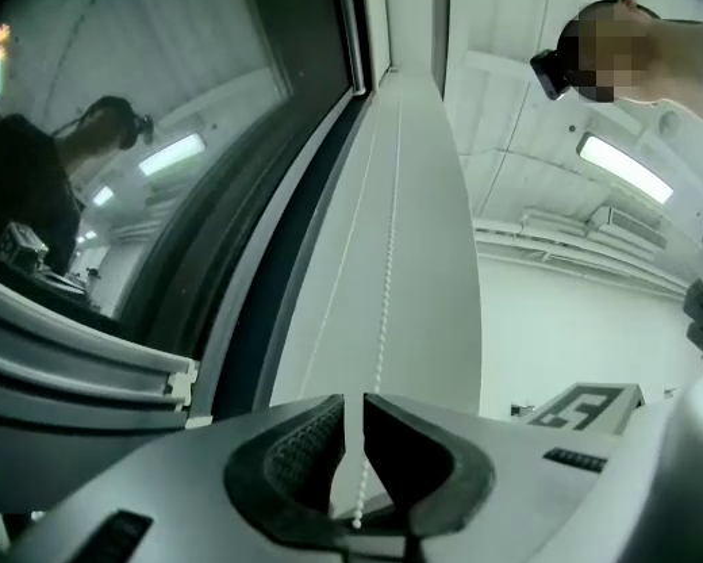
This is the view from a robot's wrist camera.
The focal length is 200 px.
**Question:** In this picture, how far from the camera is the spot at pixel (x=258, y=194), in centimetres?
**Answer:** Around 24.5 centimetres

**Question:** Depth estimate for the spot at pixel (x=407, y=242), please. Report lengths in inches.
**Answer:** Around 11.0 inches

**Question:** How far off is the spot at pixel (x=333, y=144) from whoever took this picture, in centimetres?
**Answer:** Around 38.3 centimetres

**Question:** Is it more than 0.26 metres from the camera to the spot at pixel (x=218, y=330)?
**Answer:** No

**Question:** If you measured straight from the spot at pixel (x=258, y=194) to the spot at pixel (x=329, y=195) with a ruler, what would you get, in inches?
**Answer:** Around 4.9 inches

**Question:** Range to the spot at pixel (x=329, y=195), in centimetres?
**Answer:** Around 33.4 centimetres

